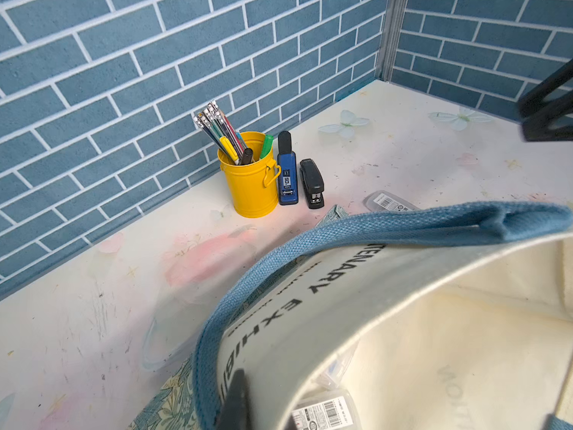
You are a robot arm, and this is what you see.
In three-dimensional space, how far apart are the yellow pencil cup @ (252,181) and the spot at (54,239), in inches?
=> Around 16.1 inches.
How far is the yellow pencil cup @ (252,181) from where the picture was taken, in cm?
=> Roughly 43.3 centimetres from the viewpoint.
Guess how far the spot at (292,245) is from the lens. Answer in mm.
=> Somewhere near 187 millimetres.
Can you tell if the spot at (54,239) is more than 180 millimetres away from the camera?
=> Yes
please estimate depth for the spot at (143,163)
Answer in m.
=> Somewhere near 0.490 metres.
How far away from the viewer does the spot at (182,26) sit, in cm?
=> That's 42.4 centimetres.
